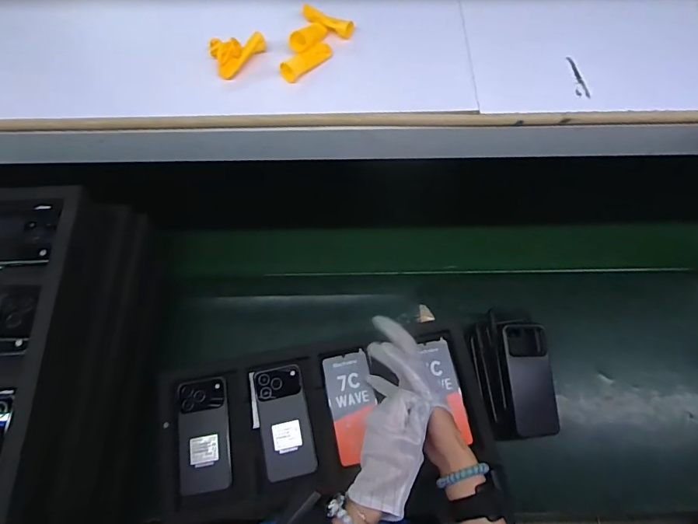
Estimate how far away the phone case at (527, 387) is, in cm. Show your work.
Opposite edges: (522, 323), (539, 437)
Physical span across the line of sight ~ 17.8 cm
Span in the image = sqrt((539 - 522)**2 + (437 - 323)**2) = 115 px
Focal length ~ 430 px
Distance from the camera = focal length * physical span / span in the image = 430 * 17.8 / 115 = 66.6 cm
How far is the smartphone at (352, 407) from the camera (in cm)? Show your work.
Opposite edges: (336, 356), (358, 464)
Physical span across the line of sight ~ 17.0 cm
Span in the image = sqrt((358 - 336)**2 + (464 - 356)**2) = 110 px
Distance from the camera = focal length * physical span / span in the image = 430 * 17.0 / 110 = 66.5 cm
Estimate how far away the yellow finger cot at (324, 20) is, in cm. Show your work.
Opposite edges: (301, 11), (353, 31)
Physical span across the line of sight ~ 5.9 cm
Span in the image = sqrt((353 - 301)**2 + (31 - 11)**2) = 56 px
Distance from the camera = focal length * physical span / span in the image = 430 * 5.9 / 56 = 45.3 cm
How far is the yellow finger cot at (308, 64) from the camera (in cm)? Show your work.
Opposite edges: (282, 76), (330, 47)
Physical span across the line of sight ~ 5.7 cm
Span in the image = sqrt((330 - 282)**2 + (76 - 47)**2) = 56 px
Distance from the camera = focal length * physical span / span in the image = 430 * 5.7 / 56 = 43.8 cm
